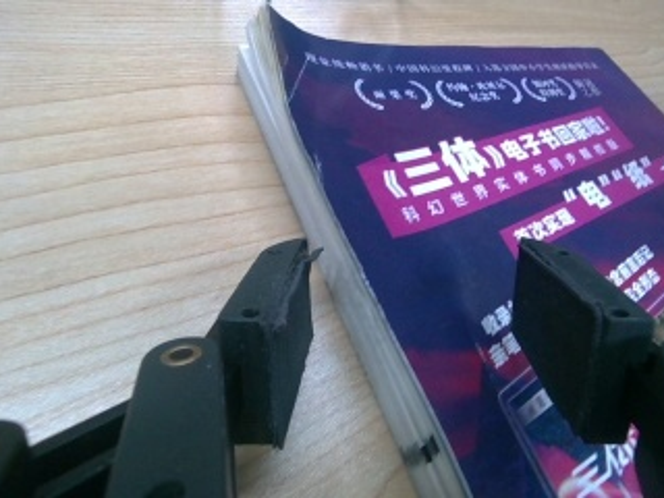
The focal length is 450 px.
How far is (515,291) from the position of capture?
0.093 metres

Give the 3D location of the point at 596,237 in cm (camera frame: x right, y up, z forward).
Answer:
(8.2, 0.4, 13.2)

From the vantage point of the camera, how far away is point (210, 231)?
12.0cm

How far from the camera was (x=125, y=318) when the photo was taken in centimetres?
10.4

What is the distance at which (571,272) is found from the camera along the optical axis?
0.253ft

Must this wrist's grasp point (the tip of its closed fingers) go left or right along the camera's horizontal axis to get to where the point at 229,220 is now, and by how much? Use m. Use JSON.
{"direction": "left", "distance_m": 0.046}

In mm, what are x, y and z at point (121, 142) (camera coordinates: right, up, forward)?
(-58, 30, 130)

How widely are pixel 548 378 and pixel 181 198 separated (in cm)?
9.9

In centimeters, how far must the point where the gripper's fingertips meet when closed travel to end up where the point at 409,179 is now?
3.3

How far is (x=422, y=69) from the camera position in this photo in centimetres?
16.2

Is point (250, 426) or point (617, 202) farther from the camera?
point (617, 202)

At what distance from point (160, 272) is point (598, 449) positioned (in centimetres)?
10.3

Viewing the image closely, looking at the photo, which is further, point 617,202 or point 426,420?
point 617,202

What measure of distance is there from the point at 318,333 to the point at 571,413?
6.0 cm

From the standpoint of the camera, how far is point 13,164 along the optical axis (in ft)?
0.390

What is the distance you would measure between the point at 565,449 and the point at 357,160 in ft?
0.284

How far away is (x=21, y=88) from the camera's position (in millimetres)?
132

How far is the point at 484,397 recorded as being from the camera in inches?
3.38

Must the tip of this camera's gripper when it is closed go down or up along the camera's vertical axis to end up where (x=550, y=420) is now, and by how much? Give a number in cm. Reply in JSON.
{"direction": "down", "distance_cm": 2.6}

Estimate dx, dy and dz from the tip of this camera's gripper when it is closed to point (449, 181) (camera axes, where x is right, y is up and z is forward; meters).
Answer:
(0.017, 0.028, 0.021)

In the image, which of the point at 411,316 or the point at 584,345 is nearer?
the point at 584,345

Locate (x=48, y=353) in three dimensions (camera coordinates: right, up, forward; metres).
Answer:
(-0.058, -0.022, 0.097)

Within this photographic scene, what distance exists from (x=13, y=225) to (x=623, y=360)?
0.422ft

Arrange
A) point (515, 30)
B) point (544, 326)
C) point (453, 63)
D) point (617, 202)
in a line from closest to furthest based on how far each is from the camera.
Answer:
1. point (544, 326)
2. point (617, 202)
3. point (453, 63)
4. point (515, 30)

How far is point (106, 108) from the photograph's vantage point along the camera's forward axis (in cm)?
13.4

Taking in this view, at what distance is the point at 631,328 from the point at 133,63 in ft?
0.500

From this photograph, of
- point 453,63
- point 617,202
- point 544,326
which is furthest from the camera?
point 453,63
